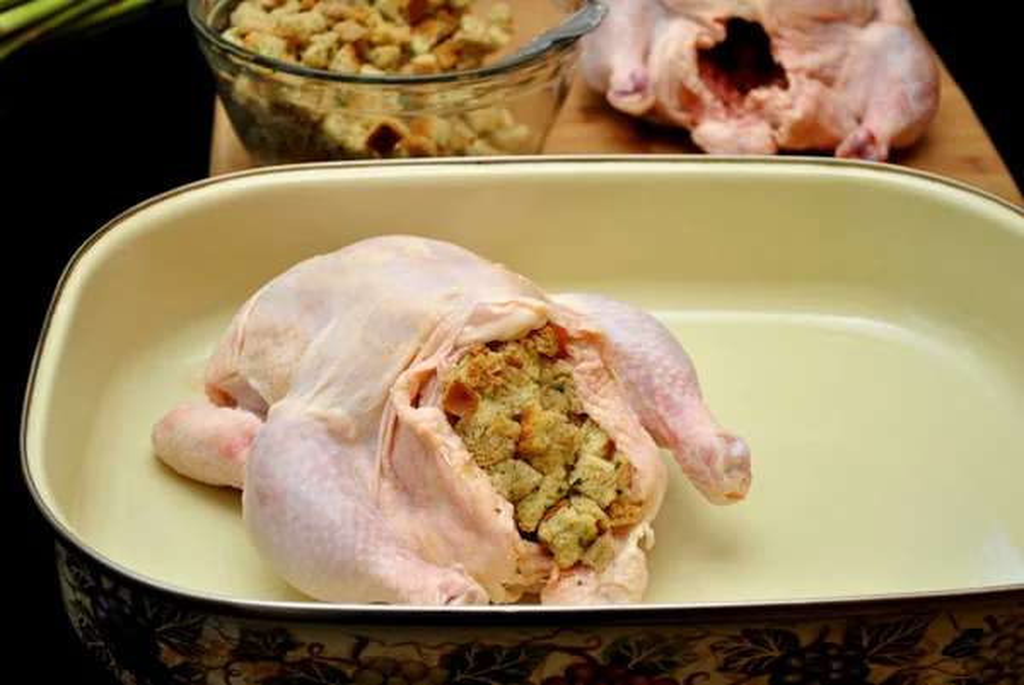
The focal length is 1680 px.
The photo places the raw chicken carcass near [449, 431] at a depth of 63.2 centimeters.
